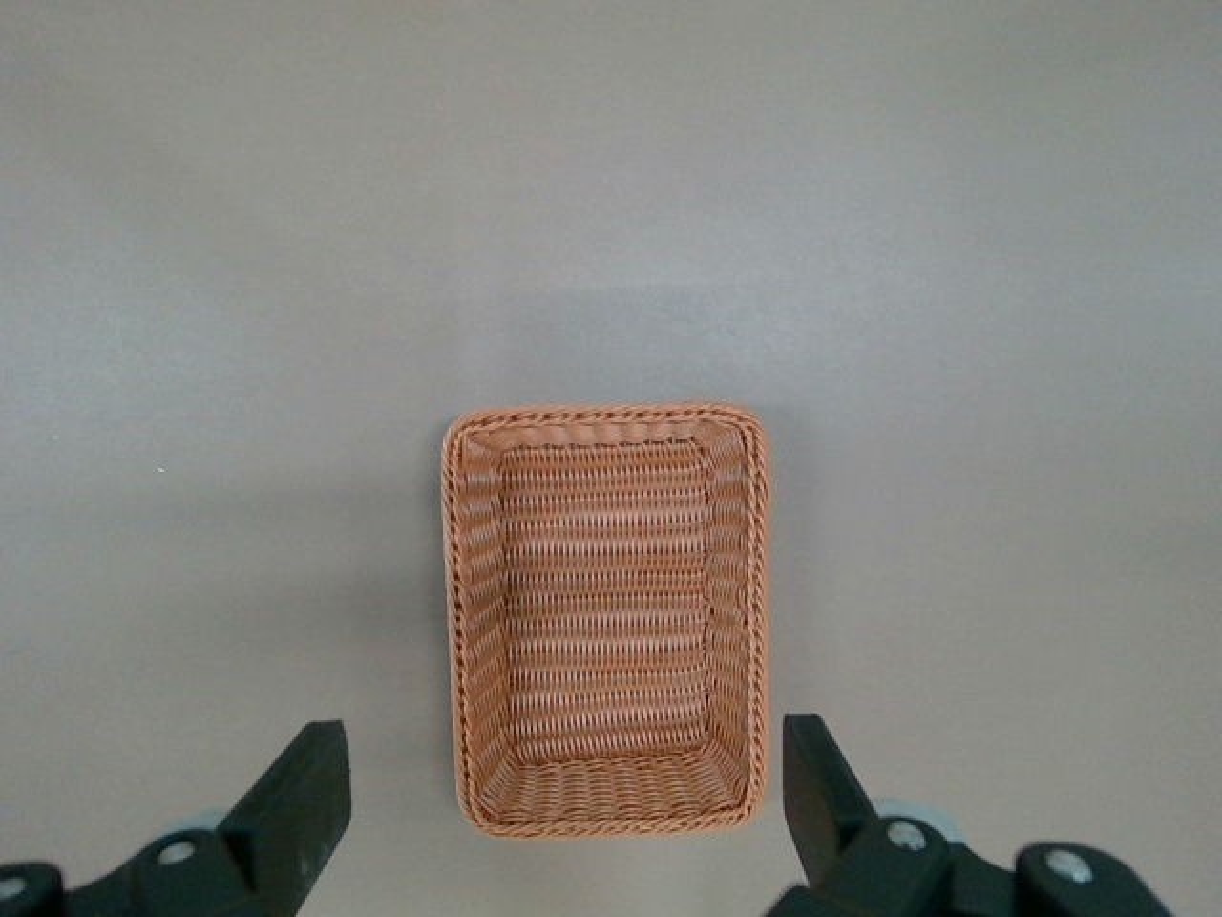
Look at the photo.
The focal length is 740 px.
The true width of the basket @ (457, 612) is 9.6 inches.
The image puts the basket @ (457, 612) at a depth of 22.5 inches.
